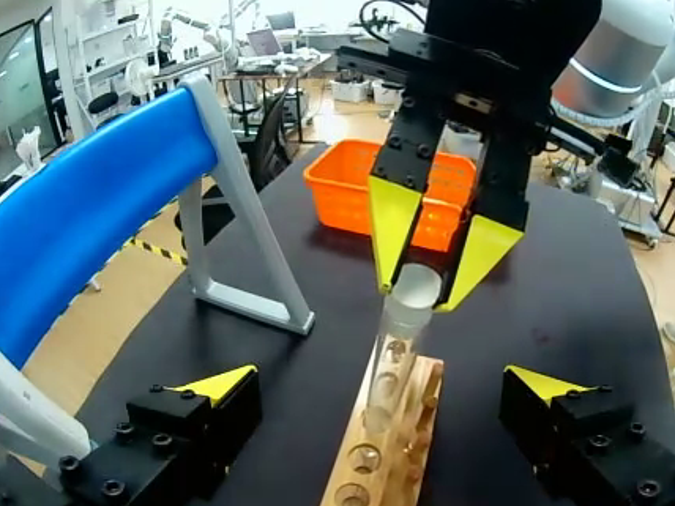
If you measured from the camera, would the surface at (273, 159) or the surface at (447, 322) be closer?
The surface at (447, 322).
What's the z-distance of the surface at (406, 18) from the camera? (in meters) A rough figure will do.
4.0 m.
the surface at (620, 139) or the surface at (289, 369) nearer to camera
The surface at (289, 369).
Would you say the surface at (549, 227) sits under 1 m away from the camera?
Yes.
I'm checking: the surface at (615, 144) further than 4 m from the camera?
No.
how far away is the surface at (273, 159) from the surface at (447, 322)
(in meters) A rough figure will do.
1.0 m.
